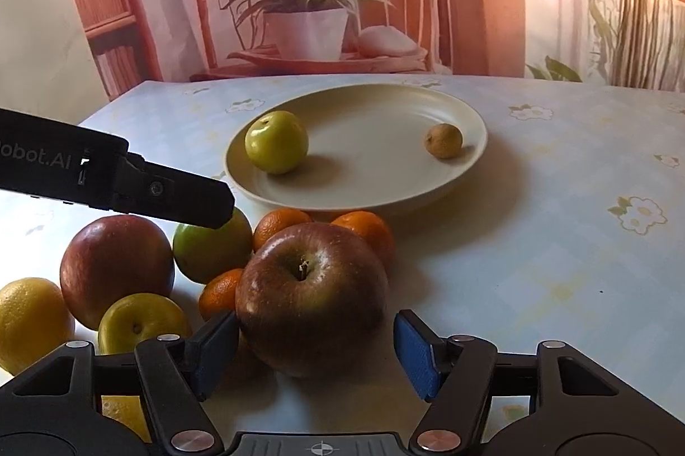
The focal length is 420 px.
Query: Using only one horizontal arrow key, which one, right or left, walks a crosshair from the orange @ (26, 322) onto the small green apple @ (276, 142)?
Result: Right.
Query: Gust hitting the yellow apple @ (141, 325) on its outward-facing side: would it move right or left in the photo?
Result: Right.
Query: Which one, the small green apple @ (276, 142) or the yellow apple @ (141, 325), is not the rightmost of the two?
Result: The yellow apple.
Query: Does hugging the right side of the frame give more or less clearance from the orange @ (26, 322) than hugging the left side?
Result: More.
Query: Is the small brown fruit @ (444, 141)'s center x pixel coordinate less than the green fruit @ (208, 250)'s?
Result: No.
Query: Does a band rising from the image's bottom edge touch the orange @ (26, 322) before it touches the small green apple @ (276, 142)?
Result: Yes.
